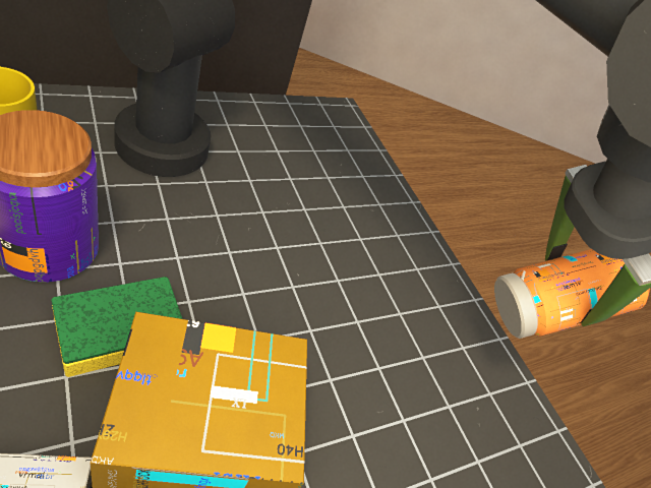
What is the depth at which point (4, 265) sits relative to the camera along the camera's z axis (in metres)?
0.464

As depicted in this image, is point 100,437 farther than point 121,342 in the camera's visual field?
No

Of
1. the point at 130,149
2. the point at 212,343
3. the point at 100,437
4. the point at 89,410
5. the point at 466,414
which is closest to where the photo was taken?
the point at 100,437

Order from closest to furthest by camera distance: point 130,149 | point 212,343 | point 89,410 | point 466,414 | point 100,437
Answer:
point 100,437 → point 212,343 → point 89,410 → point 466,414 → point 130,149

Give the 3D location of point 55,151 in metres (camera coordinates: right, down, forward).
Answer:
(-0.215, -0.073, 0.405)

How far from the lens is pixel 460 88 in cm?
270.6

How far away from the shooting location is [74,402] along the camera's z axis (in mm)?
417

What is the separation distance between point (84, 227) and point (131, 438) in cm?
21.5

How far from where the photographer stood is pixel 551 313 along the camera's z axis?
1.416ft

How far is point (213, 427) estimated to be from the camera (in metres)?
0.338

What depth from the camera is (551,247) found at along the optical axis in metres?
0.458

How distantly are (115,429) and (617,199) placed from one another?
1.153 ft

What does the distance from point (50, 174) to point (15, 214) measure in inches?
1.93

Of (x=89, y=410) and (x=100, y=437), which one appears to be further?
(x=89, y=410)

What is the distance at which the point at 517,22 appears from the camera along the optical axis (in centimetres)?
243.0

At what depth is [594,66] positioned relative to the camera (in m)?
2.502

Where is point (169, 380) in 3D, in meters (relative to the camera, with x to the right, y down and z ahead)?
(-0.108, 0.094, 0.350)

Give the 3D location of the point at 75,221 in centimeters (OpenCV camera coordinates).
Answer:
(-21.5, -2.0, 43.8)

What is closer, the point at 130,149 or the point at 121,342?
the point at 121,342

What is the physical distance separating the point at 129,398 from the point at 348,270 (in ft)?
1.048

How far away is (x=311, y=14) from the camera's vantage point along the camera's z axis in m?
2.582

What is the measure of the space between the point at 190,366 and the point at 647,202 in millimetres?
322

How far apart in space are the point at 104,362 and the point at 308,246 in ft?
0.866
